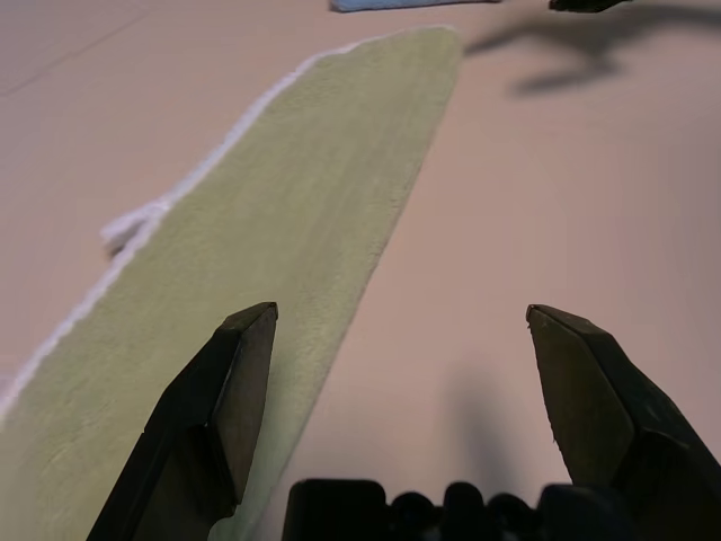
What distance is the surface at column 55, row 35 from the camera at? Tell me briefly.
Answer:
That's 44.1 centimeters.
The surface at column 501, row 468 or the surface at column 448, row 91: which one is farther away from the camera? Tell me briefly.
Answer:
The surface at column 448, row 91 is further.
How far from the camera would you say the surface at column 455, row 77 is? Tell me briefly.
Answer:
Maybe 32.2 centimeters.
